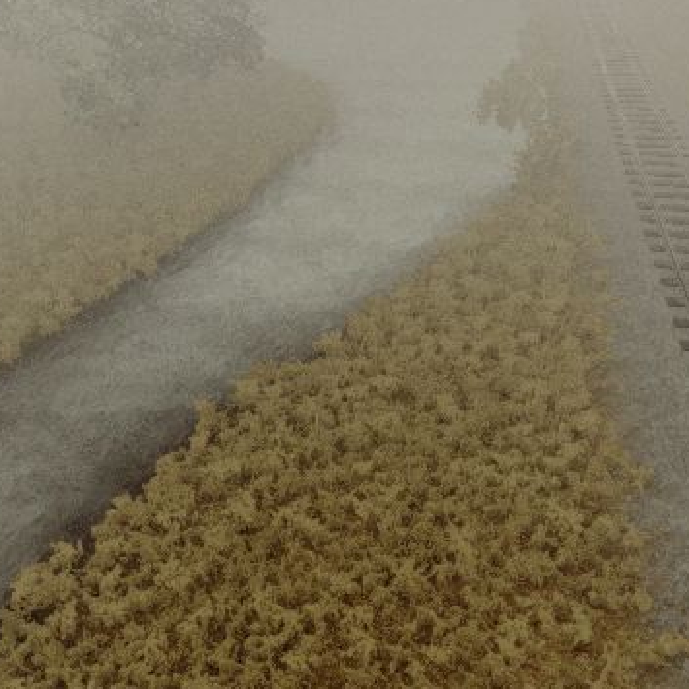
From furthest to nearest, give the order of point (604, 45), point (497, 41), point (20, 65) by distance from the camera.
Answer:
point (497, 41)
point (20, 65)
point (604, 45)

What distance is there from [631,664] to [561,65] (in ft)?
107

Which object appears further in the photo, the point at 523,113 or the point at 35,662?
the point at 523,113

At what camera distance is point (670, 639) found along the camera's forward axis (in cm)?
912

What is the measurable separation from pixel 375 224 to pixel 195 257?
650 centimetres

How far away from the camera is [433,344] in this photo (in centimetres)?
1624

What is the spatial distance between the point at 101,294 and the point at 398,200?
11.6 meters

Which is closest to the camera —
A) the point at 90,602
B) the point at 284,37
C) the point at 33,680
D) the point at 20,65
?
the point at 33,680

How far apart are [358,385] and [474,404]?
2.62 meters

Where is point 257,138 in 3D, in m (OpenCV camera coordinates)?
(-4.10, -9.31, 29.02)

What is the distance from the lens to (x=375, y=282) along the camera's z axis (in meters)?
19.1

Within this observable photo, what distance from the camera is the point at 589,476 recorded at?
40.1 feet

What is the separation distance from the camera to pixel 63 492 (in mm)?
12436

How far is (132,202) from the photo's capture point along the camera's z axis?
2380 cm

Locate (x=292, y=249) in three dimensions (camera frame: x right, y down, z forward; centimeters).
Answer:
(-184, -313, 2114)

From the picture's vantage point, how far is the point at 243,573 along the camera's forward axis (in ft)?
33.9

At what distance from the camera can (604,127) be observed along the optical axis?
27.8m

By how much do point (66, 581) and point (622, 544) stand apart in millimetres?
9534

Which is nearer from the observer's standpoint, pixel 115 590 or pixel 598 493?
pixel 115 590

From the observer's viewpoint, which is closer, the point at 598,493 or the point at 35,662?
the point at 35,662

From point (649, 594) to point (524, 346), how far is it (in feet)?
23.9

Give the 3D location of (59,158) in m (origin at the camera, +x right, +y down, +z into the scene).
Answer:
(-12.89, -8.28, 27.91)
